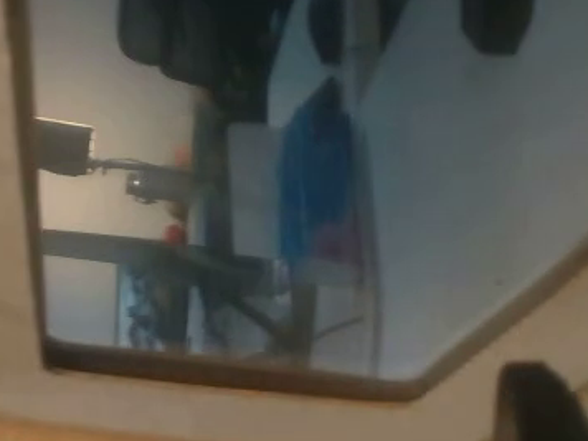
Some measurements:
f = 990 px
Query: Depth reading at pixel <502, 179>, in centimetres?
Result: About 12.0 centimetres.
Query: Depth reading at pixel <372, 412>, in centimetres?
Result: About 21.4 centimetres.
Query: Depth reading at pixel <279, 377>, in centimetres?
Result: About 19.5 centimetres.
Query: Depth reading at pixel <83, 400>, in centimetres?
Result: About 21.0 centimetres.
Query: Depth reading at pixel <119, 337>, in centimetres?
Result: About 17.7 centimetres.
